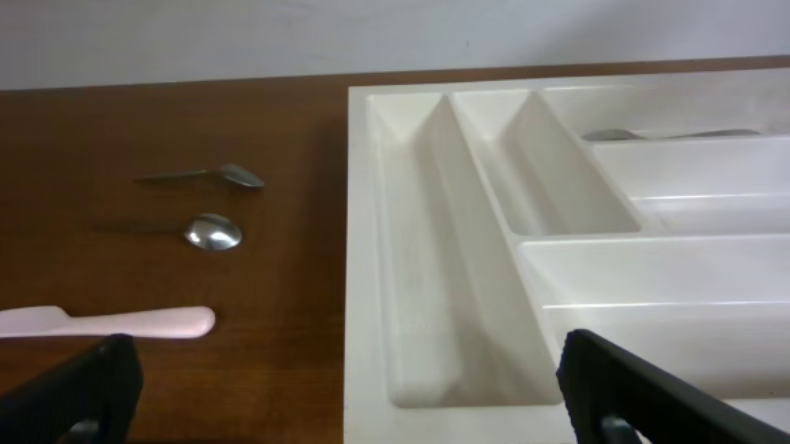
My fingers vs the white plastic knife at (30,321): how far apart, left to right, in m? No need to be exact. 0.20 m left
If the hand keeps moving straight where it points, how far until the fingertips are level with the white plastic knife, in m? No need to be exact. about 0.14 m
hmm, the spoon at (232,170)... left of my hand or right? left
how far forward along the tool axis is the spoon at (232,170) relative to the finger tips
Measure in m. No need to be exact. about 0.30 m
